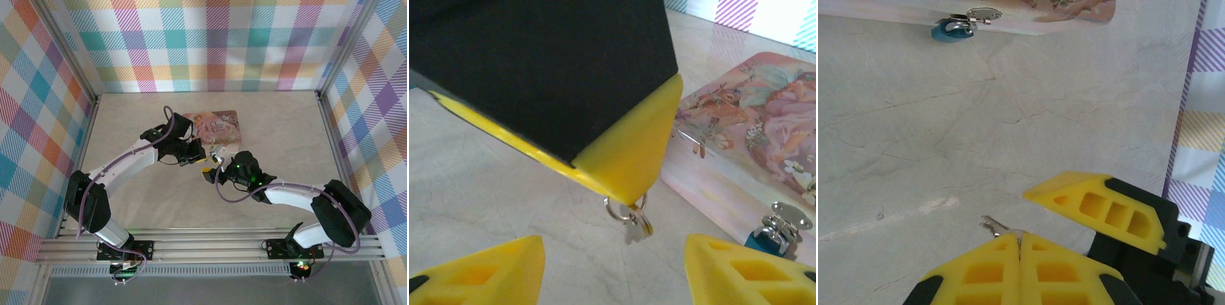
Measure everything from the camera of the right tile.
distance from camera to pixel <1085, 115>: 35 centimetres
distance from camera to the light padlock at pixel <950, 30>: 17 centimetres
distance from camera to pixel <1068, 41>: 30 centimetres
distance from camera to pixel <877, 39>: 18 centimetres
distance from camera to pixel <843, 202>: 19 centimetres
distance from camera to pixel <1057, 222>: 36 centimetres
